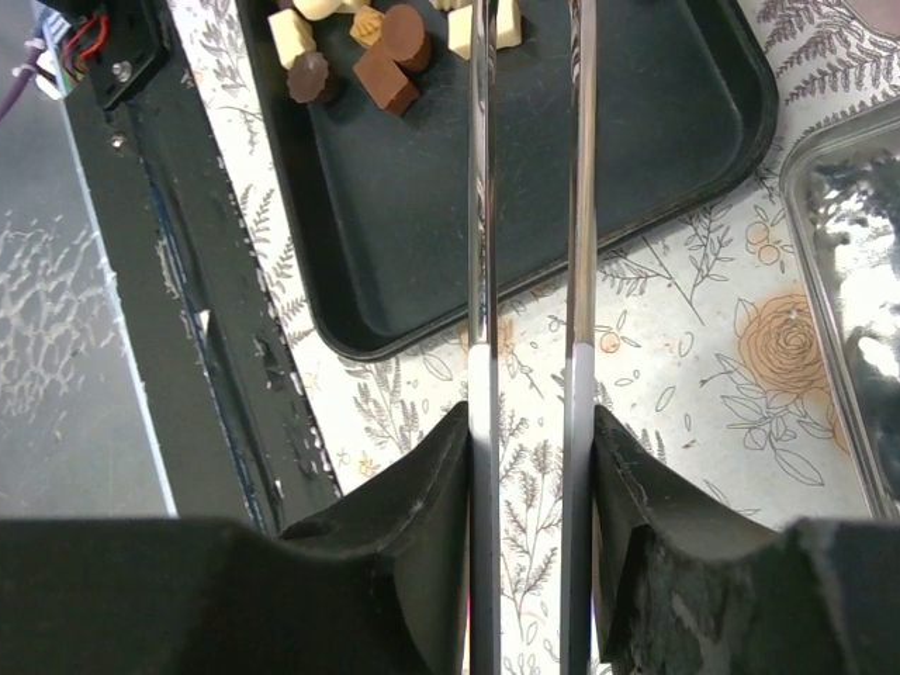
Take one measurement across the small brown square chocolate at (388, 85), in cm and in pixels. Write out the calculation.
Real span ~ 3.8 cm
Edge pixels: (363, 55), (407, 108)
Apparent span = sqrt((407 - 363)**2 + (108 - 55)**2) = 69 px
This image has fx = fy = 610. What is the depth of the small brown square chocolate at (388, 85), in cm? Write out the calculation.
Distance = focal length * real span / apparent span = 610 * 3.8 / 69 = 33.6 cm
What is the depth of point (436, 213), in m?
0.32
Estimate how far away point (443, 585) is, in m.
0.08
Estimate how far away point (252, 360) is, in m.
0.36
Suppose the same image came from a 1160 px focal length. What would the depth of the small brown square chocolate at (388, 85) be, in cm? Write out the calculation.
Distance = focal length * real span / apparent span = 1160 * 3.8 / 69 = 63.9 cm
